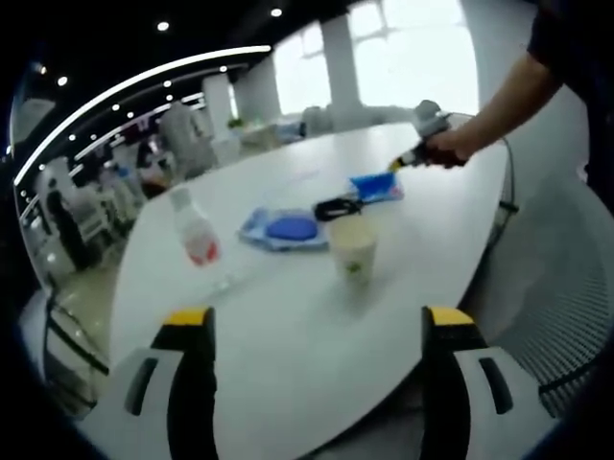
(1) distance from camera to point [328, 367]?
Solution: Approx. 19 centimeters
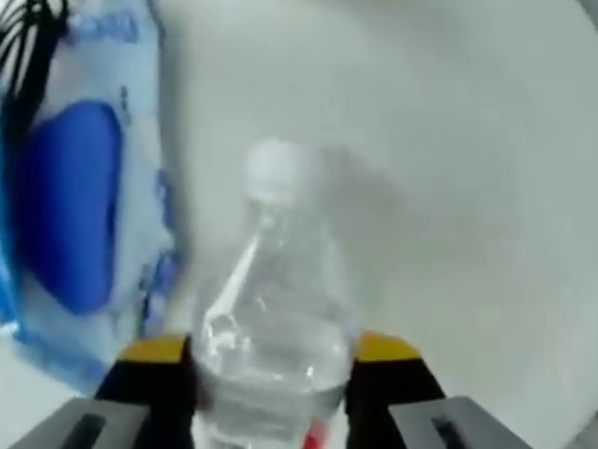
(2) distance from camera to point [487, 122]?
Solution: Approx. 12 centimeters
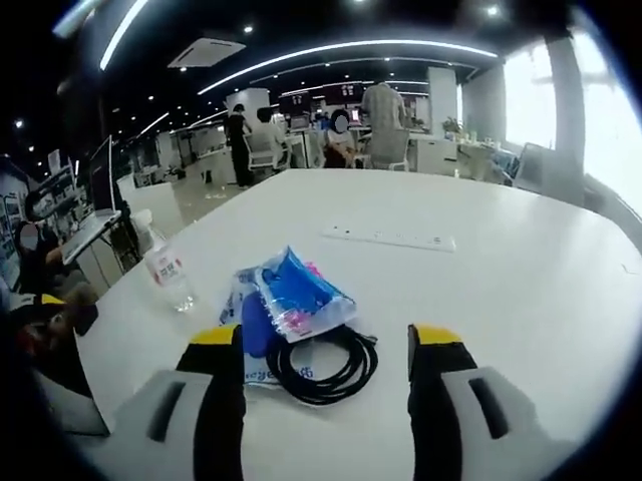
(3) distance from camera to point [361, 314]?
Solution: Approx. 27 centimeters
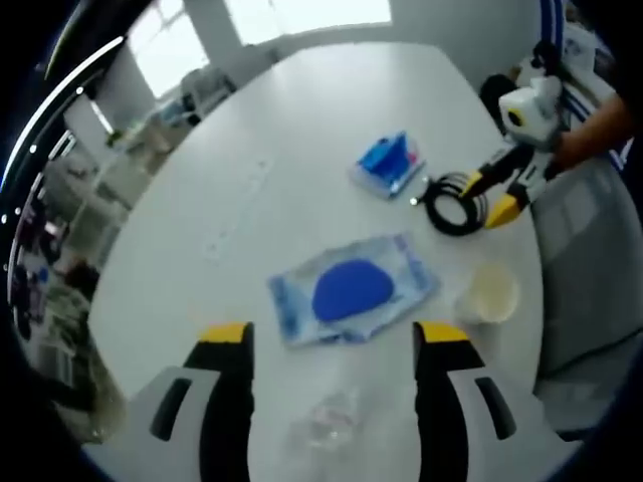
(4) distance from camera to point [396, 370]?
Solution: Approx. 23 centimeters
